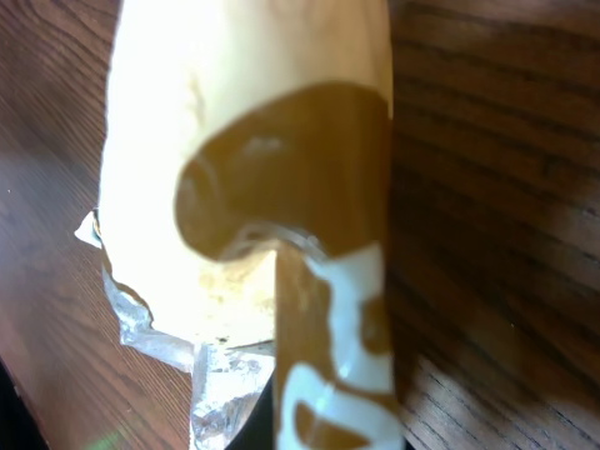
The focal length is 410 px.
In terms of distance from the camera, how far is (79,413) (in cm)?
30.1

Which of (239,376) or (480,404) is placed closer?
(480,404)

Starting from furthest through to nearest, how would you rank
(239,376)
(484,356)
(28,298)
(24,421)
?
1. (24,421)
2. (28,298)
3. (239,376)
4. (484,356)

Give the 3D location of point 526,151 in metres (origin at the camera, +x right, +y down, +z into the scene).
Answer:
(0.046, -0.015, 0.078)

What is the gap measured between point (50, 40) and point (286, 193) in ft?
0.67

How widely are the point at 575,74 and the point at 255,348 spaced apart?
10.1 centimetres

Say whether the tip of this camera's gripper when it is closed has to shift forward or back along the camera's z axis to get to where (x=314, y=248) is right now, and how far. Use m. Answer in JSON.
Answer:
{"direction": "back", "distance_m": 0.022}

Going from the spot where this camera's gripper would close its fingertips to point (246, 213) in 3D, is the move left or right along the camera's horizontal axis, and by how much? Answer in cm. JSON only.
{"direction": "left", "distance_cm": 1.7}

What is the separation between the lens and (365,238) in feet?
0.24

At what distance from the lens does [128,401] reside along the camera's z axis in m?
0.24

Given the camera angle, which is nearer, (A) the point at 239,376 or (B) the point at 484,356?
(B) the point at 484,356

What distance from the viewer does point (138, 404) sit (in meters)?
0.23

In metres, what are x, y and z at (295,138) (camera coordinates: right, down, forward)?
(-0.001, -0.015, 0.071)

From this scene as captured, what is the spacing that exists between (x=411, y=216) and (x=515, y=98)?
3.5 cm

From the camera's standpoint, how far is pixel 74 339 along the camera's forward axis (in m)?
0.28

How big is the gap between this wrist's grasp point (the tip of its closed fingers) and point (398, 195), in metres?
0.04

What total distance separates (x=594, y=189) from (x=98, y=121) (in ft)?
0.65

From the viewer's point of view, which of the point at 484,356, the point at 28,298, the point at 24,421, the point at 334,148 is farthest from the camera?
the point at 24,421

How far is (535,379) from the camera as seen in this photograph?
8.5cm

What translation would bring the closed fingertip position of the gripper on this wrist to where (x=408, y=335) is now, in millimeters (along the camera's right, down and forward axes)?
(21, -5, 10)

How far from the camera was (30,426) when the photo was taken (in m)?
0.39

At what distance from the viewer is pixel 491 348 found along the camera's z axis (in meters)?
0.09

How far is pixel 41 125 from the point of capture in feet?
0.79

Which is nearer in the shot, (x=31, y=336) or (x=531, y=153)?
(x=531, y=153)

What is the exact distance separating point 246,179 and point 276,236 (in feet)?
0.04

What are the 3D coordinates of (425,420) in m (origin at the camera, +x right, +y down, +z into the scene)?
(0.034, 0.053, 0.106)

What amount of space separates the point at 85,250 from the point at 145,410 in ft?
0.31
